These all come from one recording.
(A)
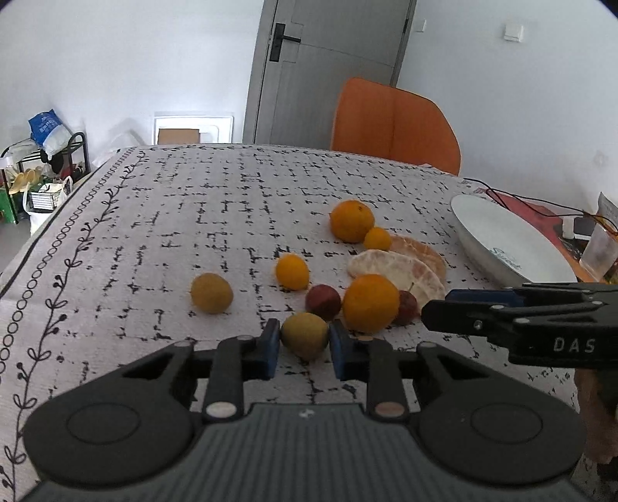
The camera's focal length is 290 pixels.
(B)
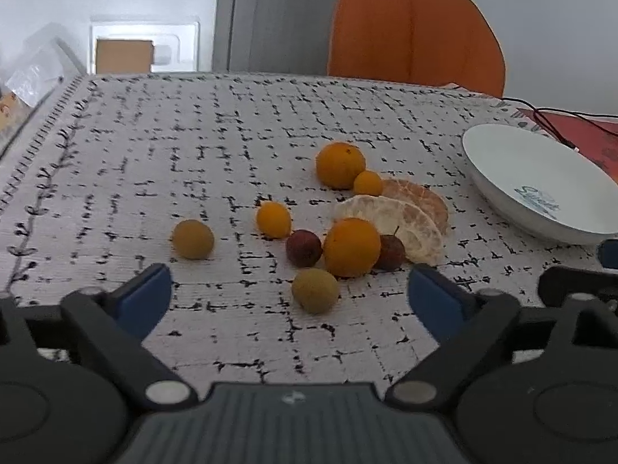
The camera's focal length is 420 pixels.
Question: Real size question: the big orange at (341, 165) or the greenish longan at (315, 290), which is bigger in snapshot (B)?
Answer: big orange

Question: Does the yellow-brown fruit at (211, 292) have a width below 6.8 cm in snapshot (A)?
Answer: yep

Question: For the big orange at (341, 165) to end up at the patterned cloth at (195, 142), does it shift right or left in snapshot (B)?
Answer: left

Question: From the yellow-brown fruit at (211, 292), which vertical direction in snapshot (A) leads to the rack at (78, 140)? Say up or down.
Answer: up

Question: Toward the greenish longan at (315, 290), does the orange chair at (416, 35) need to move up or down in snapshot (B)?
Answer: down

